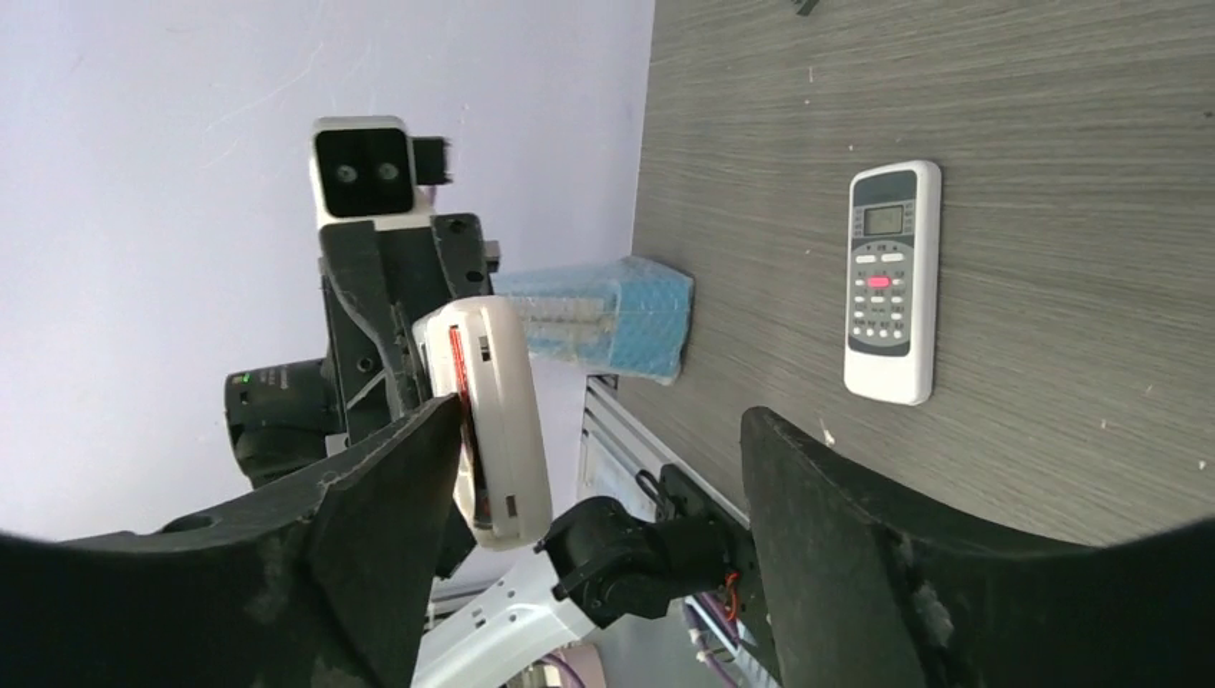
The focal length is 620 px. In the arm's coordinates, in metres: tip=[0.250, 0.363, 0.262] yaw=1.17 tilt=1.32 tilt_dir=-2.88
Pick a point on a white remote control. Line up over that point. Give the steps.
White remote control: pixel (896, 189)
Where the gripper would land: (1170, 388)
Error right in the picture: about -0.114 m
Error up in the picture: about 0.102 m
Picture right, in the arm's axes = (cos(yaw), sin(yaw)) = (cos(1.17), sin(1.17)) = (0.390, 0.921)
Picture up, in the arm's axes = (-sin(yaw), cos(yaw)) = (-0.921, 0.390)
Move = error right * picture right + error up * picture up = -0.114 * (0.390, 0.921) + 0.102 * (-0.921, 0.390) = (-0.138, -0.065) m
New position = tip + move = (0.250, 0.363) + (-0.138, -0.065) = (0.112, 0.298) m
Distance to move = sqrt((-0.138)^2 + (-0.065)^2) = 0.153 m
Lined up before moving (within 0.02 m)? 0.153 >= 0.02, so no
